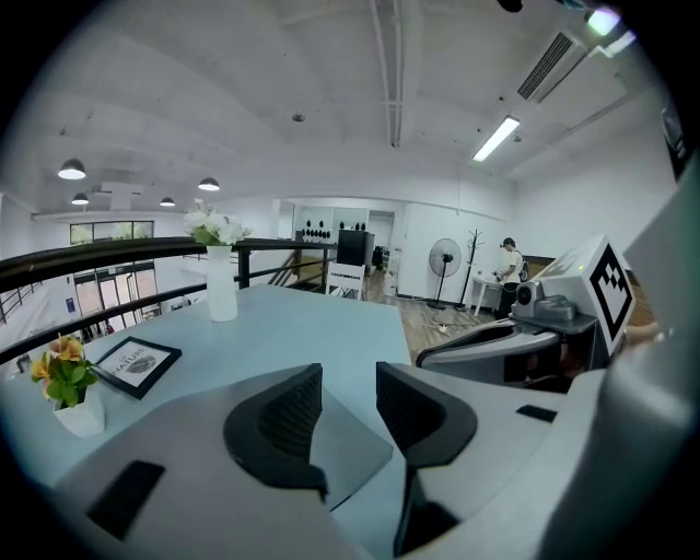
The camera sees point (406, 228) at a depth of 3.37 m.
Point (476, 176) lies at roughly 2.74 m from the camera.
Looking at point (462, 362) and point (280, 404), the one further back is point (462, 362).
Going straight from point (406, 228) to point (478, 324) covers 2.39 m.
